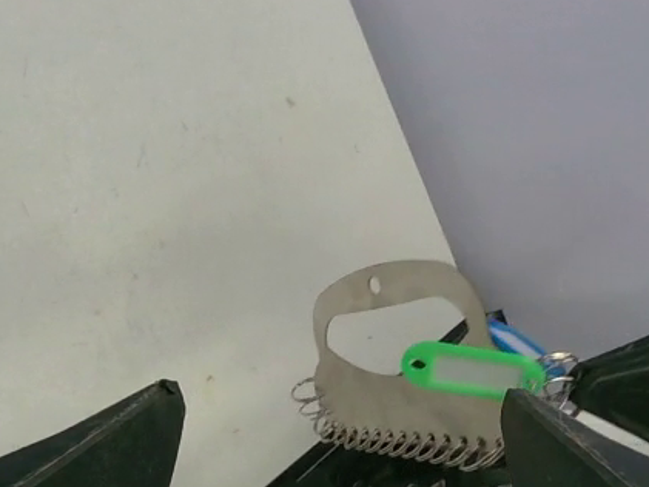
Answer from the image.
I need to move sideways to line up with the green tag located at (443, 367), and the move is 0.03 meters to the right.
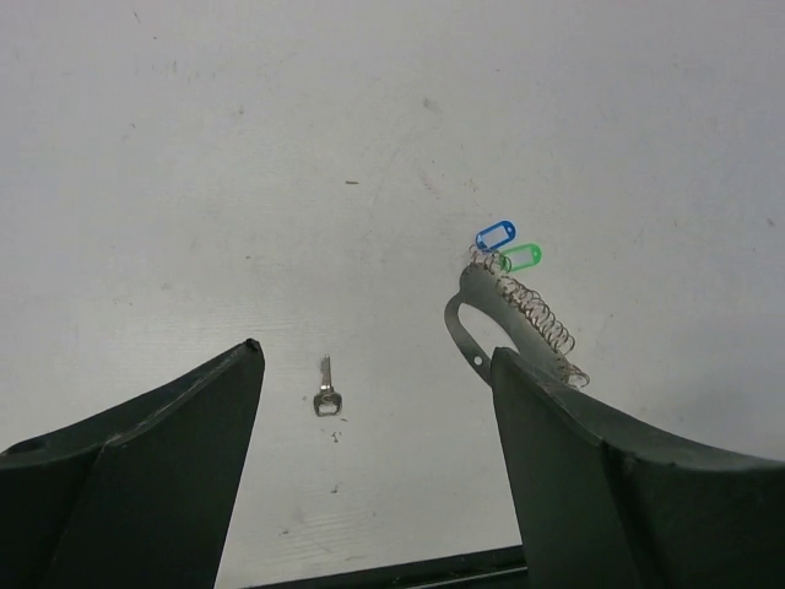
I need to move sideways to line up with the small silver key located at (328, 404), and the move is 0.05 meters to the left.
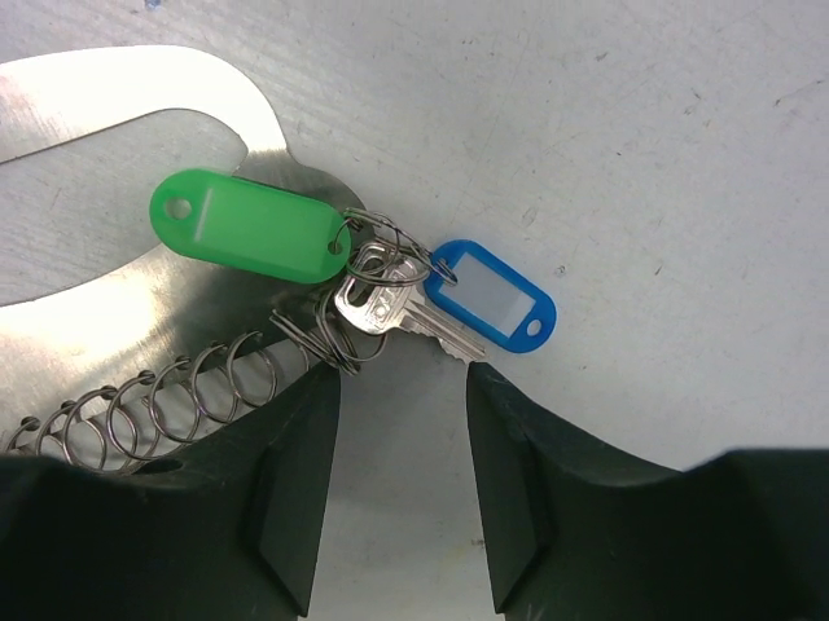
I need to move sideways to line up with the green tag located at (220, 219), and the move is 0.04 meters to the left.
